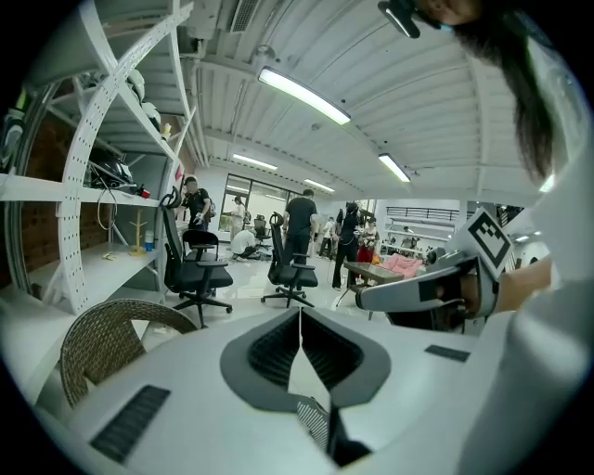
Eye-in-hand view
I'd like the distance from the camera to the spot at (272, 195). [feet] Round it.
Looks like 17 ft.
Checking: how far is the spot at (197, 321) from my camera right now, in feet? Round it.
Somewhere near 3 ft.
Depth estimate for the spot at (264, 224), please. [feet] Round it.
Approximately 16 ft.
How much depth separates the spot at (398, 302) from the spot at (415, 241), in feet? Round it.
About 10 ft further away.
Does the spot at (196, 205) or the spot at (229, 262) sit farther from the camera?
The spot at (229, 262), it's more distant.
